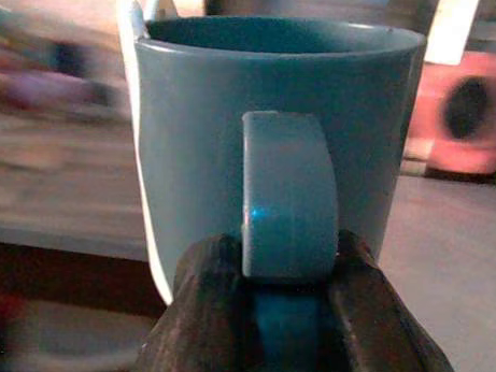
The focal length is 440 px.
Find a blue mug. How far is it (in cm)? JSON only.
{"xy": [270, 119], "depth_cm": 8.6}
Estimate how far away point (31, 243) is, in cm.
40.5
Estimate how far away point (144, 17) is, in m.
0.135
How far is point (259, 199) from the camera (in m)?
0.071
